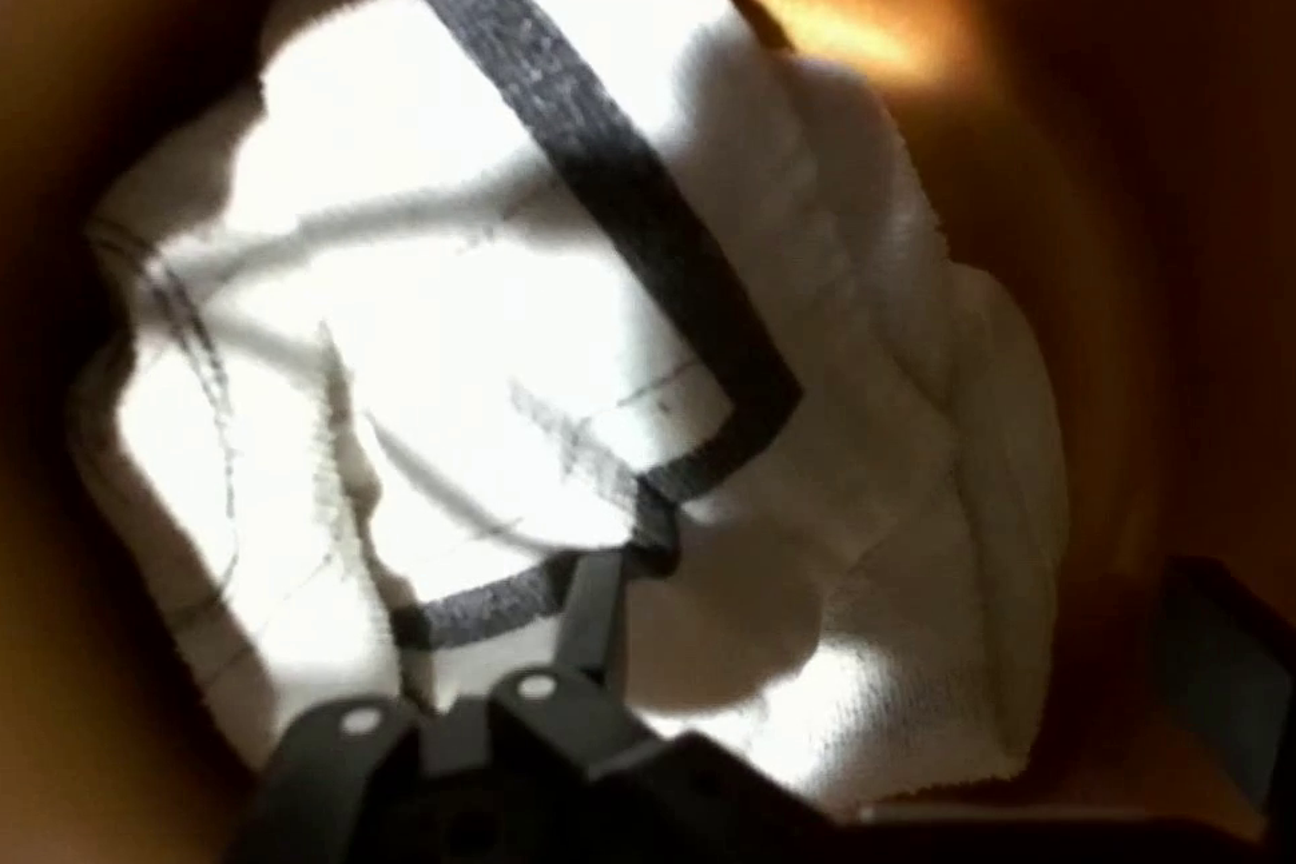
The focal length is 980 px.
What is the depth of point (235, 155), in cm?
14.3
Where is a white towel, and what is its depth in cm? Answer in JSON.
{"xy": [551, 309], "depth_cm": 14.9}
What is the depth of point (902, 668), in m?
0.187
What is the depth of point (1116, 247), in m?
0.224
